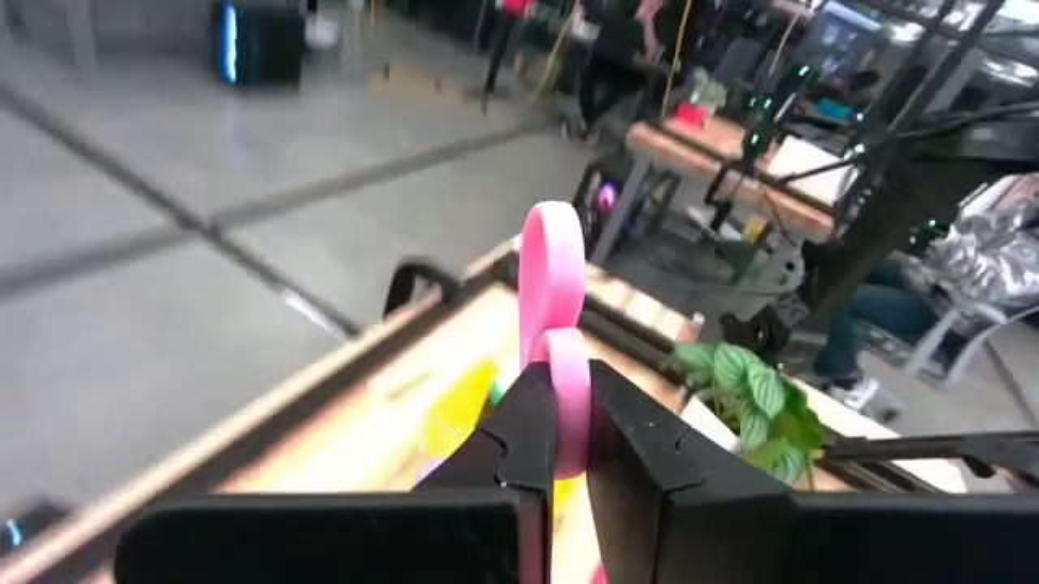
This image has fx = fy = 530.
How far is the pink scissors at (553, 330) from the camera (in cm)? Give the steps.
Actual span ≈ 5.2 cm
Edge pixels: (547, 201), (560, 477)
Apparent span = √((560 - 547)² + (477 - 201)²) = 276 px
Distance = focal length × actual span / apparent span = 530 × 5.2 / 276 = 10.0 cm
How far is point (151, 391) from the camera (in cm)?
143.7
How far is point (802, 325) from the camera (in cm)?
61.6
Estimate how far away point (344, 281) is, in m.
2.071
